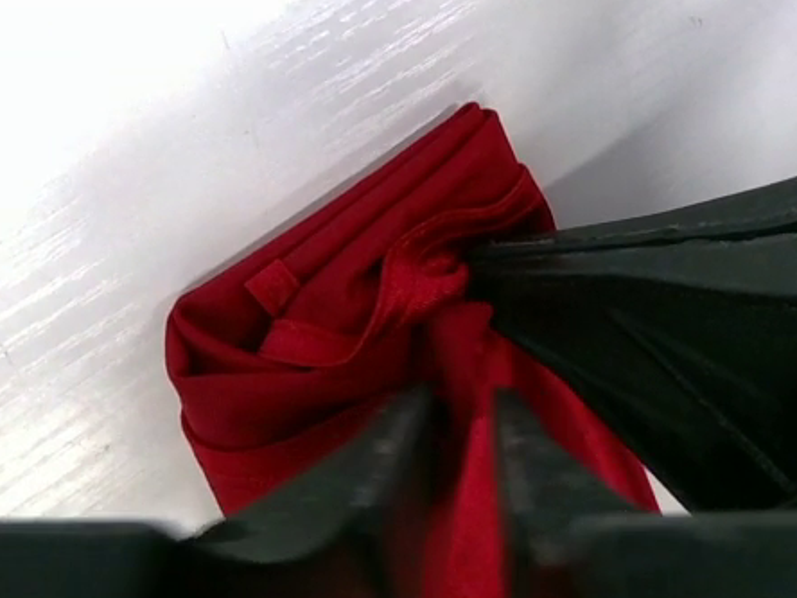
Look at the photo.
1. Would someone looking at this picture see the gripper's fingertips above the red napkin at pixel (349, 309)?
No
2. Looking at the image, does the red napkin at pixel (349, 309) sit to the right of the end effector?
No
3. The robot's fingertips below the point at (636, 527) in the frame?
No
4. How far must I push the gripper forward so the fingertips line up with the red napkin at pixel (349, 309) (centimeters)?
1.0 centimeters
